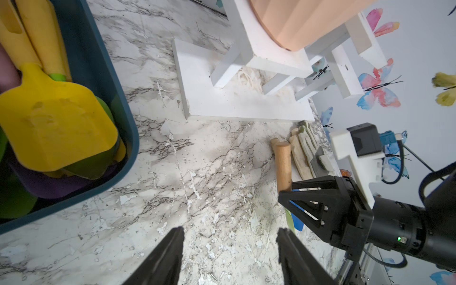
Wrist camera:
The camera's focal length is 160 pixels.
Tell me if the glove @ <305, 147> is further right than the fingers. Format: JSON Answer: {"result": true}
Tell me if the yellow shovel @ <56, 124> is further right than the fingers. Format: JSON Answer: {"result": false}
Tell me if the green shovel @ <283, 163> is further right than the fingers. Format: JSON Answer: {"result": true}
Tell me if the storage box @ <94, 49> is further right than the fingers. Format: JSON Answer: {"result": false}
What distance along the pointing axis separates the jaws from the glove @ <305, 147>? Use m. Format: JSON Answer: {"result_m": 0.346}
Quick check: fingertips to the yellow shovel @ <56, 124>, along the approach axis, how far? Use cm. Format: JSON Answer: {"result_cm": 8.6}
